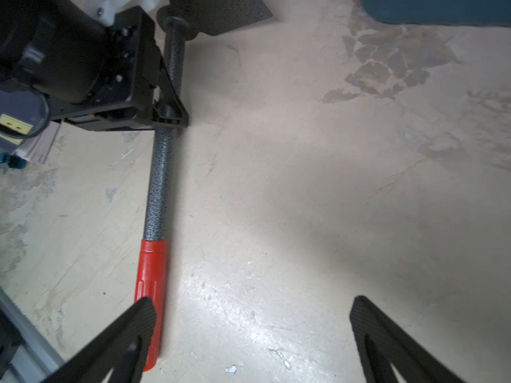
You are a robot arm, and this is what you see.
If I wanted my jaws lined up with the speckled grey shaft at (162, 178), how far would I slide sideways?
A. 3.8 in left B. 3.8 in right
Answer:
A
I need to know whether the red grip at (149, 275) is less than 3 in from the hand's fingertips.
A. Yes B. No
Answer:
B
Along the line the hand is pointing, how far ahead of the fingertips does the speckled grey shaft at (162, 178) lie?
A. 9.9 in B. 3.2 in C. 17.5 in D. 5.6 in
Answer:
D
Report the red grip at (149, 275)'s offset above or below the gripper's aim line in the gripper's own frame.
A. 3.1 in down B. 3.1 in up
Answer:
A
